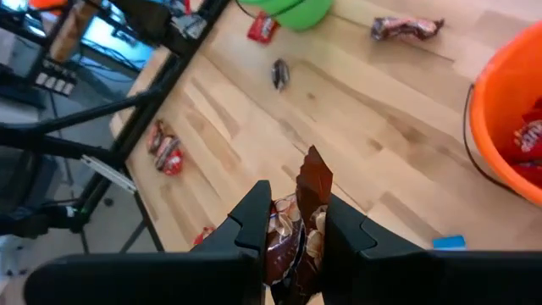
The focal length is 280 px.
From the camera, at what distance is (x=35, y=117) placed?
362.2cm

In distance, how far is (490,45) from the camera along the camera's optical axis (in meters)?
0.345

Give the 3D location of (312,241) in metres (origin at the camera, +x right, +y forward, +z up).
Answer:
(0.013, 0.083, -0.027)

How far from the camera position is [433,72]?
37.6 centimetres

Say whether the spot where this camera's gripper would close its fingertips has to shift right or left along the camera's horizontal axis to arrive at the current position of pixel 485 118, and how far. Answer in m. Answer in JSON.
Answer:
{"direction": "right", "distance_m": 0.169}

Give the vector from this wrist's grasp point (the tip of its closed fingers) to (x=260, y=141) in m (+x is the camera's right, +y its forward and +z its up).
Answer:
(-0.028, 0.409, 0.036)

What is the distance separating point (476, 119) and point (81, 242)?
10.104 ft

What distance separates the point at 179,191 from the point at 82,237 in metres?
2.527

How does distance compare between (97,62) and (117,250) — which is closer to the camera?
(97,62)

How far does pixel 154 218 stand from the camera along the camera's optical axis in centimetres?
64.2

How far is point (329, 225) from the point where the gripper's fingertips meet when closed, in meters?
0.033

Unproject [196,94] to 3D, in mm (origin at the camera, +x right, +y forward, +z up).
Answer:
(-177, 663, 135)

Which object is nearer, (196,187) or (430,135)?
(430,135)

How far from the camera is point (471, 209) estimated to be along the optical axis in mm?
319

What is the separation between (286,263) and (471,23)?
0.436 metres

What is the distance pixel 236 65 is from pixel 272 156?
236mm

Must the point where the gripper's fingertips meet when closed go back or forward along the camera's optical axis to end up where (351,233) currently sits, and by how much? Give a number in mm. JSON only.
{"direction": "back", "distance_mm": 41}

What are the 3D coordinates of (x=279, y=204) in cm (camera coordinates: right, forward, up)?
(0.3, 9.1, -1.8)

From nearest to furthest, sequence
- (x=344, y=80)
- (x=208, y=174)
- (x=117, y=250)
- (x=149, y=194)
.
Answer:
(x=344, y=80), (x=208, y=174), (x=149, y=194), (x=117, y=250)

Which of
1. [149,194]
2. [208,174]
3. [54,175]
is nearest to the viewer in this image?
[208,174]

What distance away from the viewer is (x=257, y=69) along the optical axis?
566mm

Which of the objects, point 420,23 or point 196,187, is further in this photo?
point 196,187

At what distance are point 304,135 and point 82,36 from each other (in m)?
1.500

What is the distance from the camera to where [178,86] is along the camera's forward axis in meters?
0.712

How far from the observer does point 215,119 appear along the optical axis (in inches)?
23.72

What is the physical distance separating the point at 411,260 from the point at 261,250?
0.030 m

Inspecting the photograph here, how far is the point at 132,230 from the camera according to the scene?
2099 millimetres
